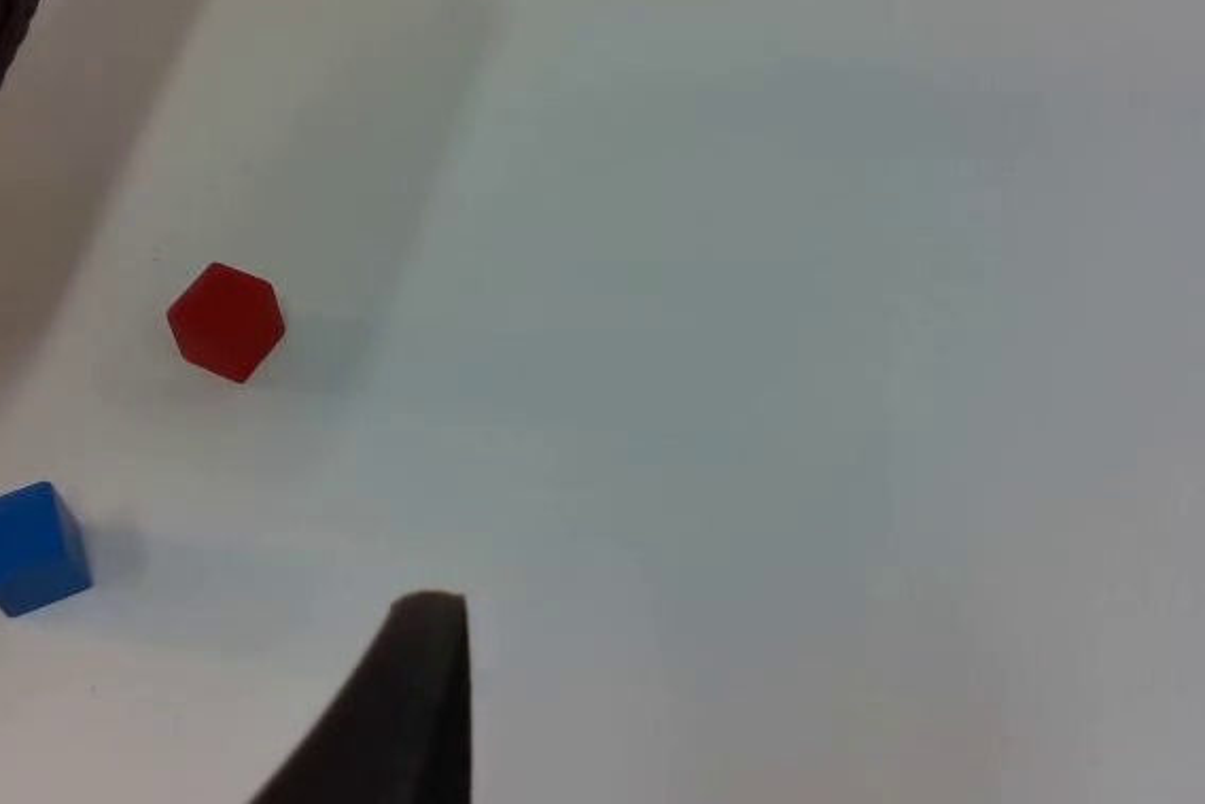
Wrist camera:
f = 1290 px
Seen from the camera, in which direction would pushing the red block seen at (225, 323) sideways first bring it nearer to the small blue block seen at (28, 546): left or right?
Left.
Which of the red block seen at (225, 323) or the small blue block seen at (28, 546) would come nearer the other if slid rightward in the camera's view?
The small blue block.
